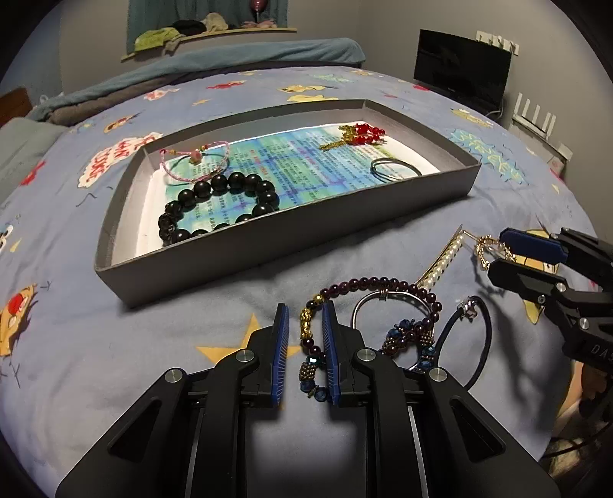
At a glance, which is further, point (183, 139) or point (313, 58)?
point (313, 58)

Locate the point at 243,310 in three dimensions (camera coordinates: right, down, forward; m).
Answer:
(-0.031, 0.029, 0.111)

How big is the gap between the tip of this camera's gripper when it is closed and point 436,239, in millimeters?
98

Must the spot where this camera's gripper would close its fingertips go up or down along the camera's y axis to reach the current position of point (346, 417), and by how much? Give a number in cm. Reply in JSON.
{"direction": "down", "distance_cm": 4.0}

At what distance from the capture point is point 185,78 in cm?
73.8

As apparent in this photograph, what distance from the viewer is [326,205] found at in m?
0.117

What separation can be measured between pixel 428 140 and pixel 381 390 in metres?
0.245

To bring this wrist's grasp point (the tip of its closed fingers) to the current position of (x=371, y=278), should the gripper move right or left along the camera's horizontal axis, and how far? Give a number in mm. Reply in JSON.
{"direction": "right", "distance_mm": 35}

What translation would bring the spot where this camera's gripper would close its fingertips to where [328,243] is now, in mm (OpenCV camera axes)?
(13, -40, 8)

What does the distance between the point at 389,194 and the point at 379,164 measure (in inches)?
3.72

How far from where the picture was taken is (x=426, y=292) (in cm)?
11.6

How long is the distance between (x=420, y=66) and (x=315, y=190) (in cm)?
179.0

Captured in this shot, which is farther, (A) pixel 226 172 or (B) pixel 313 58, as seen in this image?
(B) pixel 313 58

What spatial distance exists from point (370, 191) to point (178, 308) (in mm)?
120

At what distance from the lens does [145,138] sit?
0.288 meters

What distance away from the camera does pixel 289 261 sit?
13.0cm

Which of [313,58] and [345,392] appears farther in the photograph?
[313,58]

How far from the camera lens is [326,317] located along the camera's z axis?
0.104 metres

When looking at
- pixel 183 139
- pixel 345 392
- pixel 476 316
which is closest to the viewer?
pixel 345 392

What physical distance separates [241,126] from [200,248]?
19.7 centimetres

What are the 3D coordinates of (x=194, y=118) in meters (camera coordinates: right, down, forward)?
(-0.197, -0.237, 0.332)

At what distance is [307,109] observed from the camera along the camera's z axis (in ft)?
0.829

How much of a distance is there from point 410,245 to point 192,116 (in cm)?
42.1

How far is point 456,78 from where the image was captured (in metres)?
0.956

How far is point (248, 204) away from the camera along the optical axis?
0.544 ft

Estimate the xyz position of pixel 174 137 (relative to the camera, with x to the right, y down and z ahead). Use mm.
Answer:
(-146, -127, 208)

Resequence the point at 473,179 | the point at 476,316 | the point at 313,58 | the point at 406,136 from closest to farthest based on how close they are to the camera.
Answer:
the point at 476,316 → the point at 473,179 → the point at 406,136 → the point at 313,58
